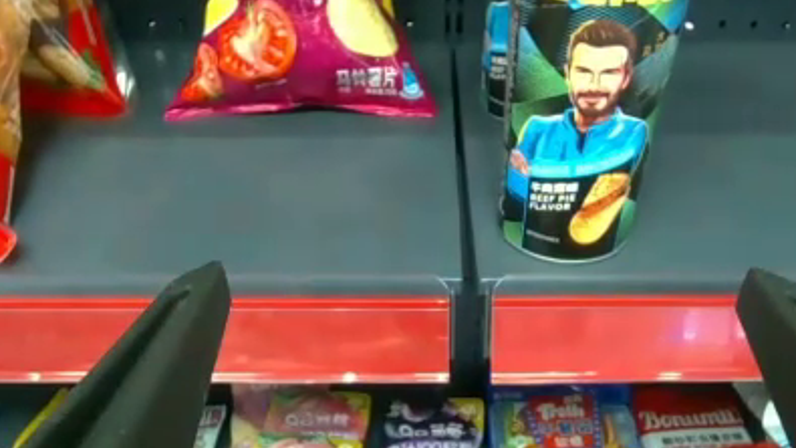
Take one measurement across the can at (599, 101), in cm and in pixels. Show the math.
True size ~ 5.9 cm
Edge pixels: (506, 97), (657, 104)
Apparent size = sqrt((657 - 506)**2 + (104 - 97)**2) = 151 px
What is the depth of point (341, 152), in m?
0.377
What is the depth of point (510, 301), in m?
0.288
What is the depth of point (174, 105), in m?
0.412
